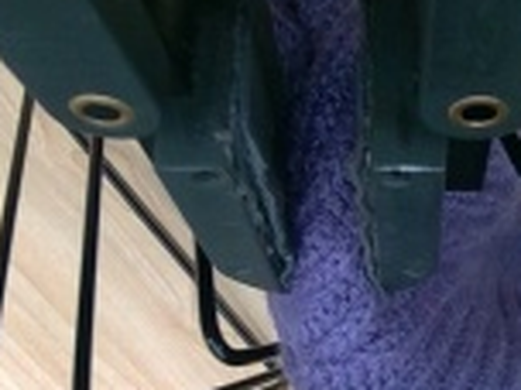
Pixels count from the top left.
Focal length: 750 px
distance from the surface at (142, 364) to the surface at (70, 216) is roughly 8 cm
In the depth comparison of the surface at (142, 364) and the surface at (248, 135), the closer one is the surface at (248, 135).
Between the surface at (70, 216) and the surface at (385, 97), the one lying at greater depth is the surface at (70, 216).
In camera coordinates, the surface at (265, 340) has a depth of 34 cm.
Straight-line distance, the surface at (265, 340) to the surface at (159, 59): 28 cm.
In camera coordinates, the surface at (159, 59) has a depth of 7 cm.
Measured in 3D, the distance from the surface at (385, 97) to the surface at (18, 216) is 29 cm.
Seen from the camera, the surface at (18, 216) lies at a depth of 34 cm.
